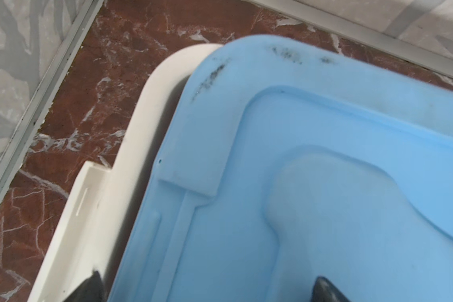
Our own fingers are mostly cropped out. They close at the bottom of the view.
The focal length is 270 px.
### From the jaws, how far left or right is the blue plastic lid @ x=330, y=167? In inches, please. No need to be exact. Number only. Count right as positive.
2

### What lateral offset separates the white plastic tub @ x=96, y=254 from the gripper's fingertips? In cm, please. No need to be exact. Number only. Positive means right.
-5

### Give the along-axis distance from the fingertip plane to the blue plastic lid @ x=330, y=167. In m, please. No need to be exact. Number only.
0.03

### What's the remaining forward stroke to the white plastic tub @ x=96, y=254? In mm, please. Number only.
23

